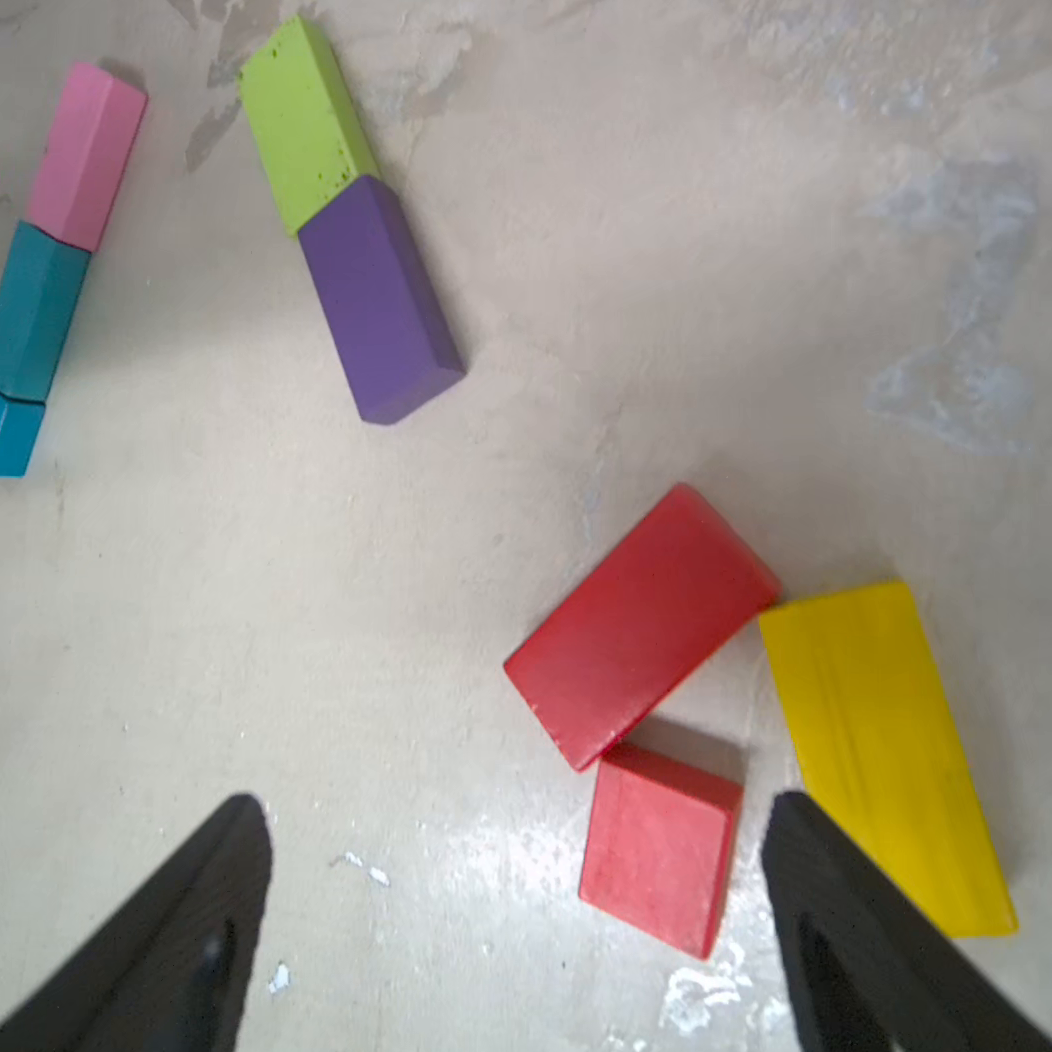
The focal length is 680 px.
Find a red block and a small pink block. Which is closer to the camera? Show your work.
Red block: at (677, 586), depth ≈ 14.9 cm
Small pink block: at (97, 120), depth ≈ 25.2 cm
Depths: 14.9 < 25.2
Closer: red block
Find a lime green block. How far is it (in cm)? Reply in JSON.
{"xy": [303, 120], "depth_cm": 20.5}
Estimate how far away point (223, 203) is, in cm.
24.1
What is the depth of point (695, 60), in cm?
16.9
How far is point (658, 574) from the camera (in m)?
0.151
